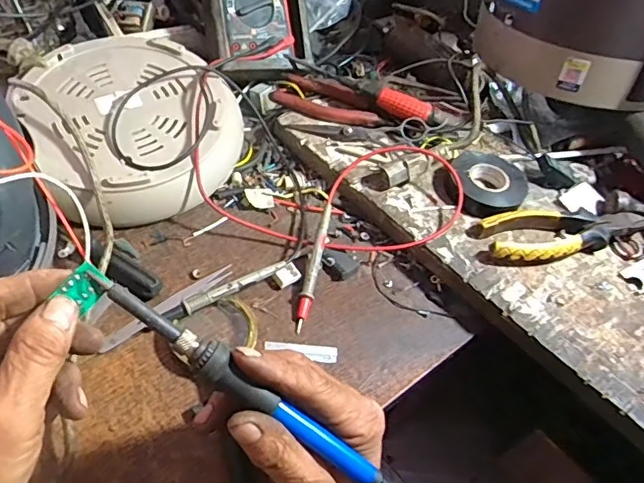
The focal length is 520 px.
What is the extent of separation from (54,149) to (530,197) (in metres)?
0.450

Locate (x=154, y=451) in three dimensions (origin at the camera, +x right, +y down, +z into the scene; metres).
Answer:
(-0.113, 0.142, 0.347)

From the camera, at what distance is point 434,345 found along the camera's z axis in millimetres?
442

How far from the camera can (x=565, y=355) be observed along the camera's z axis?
419 mm

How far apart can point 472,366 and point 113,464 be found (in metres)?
0.902

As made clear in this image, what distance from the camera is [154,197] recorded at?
44.7 centimetres

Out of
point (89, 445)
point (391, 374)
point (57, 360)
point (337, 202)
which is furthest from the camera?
point (337, 202)

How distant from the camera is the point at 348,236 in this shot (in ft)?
1.640

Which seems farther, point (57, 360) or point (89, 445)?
point (89, 445)

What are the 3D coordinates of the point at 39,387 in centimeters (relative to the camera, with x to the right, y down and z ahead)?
(-12.5, 6.4, 22.4)

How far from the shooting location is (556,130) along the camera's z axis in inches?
23.85

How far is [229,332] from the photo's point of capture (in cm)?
40.9

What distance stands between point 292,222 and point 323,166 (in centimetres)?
6.9

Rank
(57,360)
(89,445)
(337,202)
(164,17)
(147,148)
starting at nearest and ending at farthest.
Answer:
(57,360) → (89,445) → (147,148) → (337,202) → (164,17)

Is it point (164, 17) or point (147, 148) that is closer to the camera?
point (147, 148)

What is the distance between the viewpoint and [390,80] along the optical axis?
575mm

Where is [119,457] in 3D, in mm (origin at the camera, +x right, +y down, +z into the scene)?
(-135, 144, 341)

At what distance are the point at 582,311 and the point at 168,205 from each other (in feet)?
1.187

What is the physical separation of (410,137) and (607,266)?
219 mm

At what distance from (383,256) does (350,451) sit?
0.228 meters

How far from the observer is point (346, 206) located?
515 mm

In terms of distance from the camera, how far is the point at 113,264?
408 millimetres
